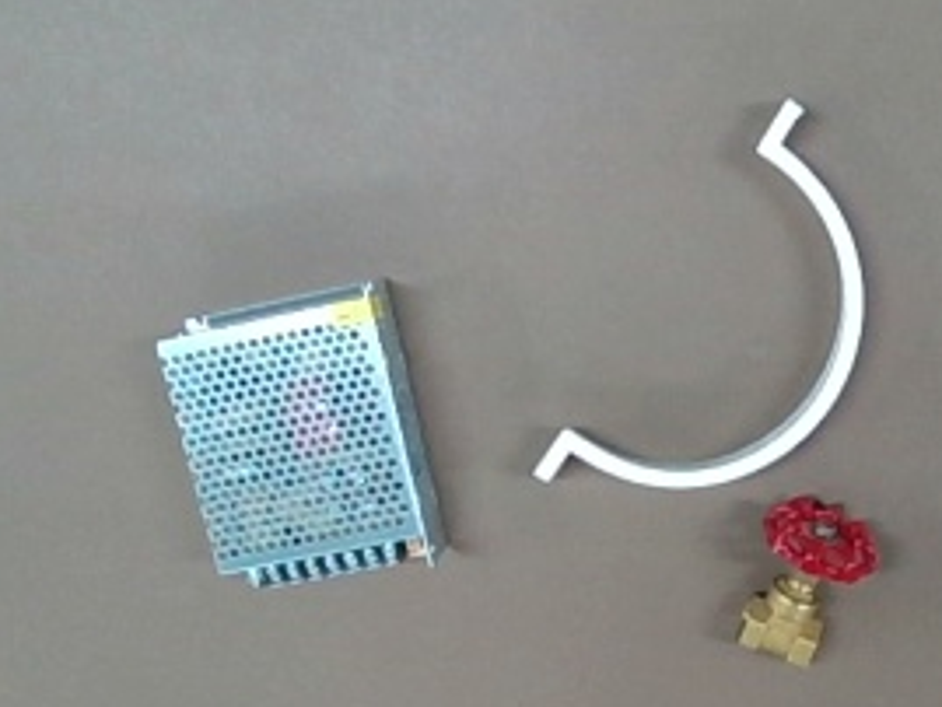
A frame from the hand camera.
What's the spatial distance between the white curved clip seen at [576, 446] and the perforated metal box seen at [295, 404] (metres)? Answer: roughly 0.125 m
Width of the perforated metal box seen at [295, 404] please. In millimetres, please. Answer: The perforated metal box seen at [295, 404]: about 104 mm.
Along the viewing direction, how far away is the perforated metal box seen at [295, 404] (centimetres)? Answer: Its depth is about 59.8 cm.
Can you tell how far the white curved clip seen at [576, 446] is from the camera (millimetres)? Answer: Looks like 603 mm.
